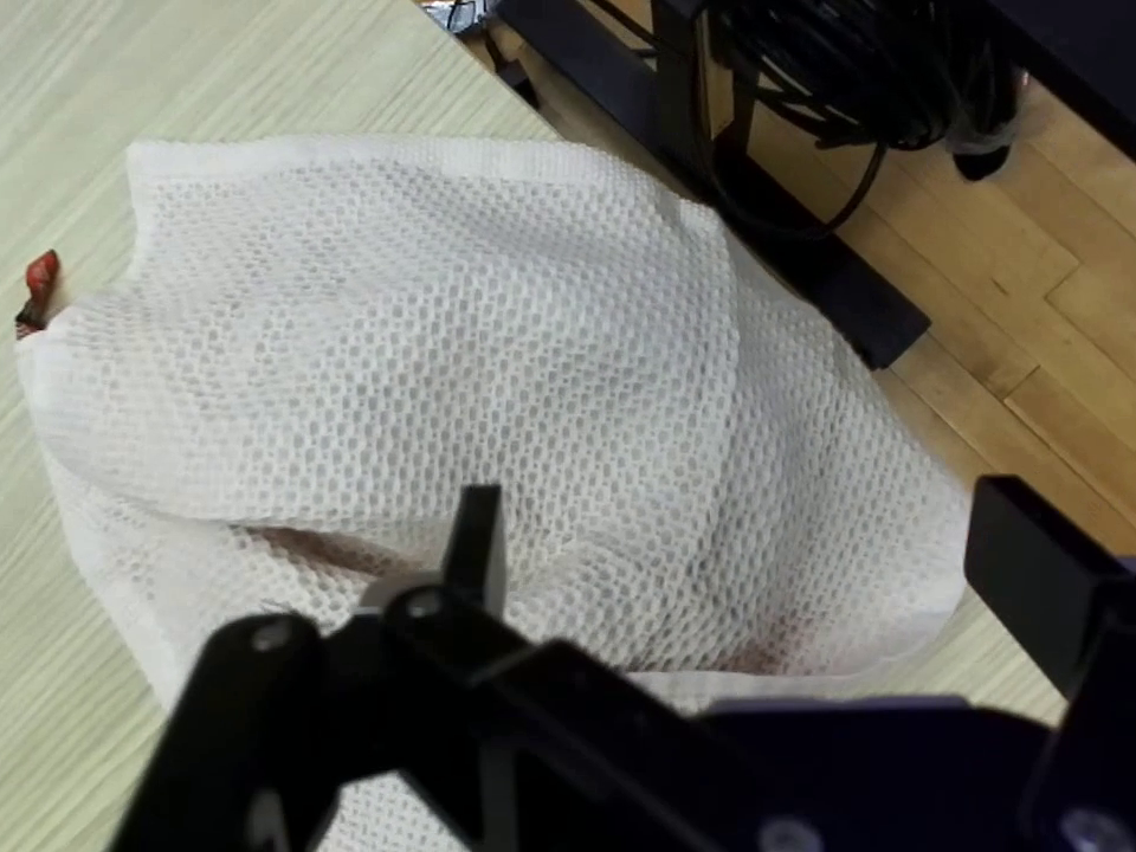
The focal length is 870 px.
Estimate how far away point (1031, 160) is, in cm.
99.9
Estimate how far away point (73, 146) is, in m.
0.348
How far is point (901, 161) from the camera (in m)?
1.017
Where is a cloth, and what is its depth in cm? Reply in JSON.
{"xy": [426, 355], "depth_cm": 27.2}
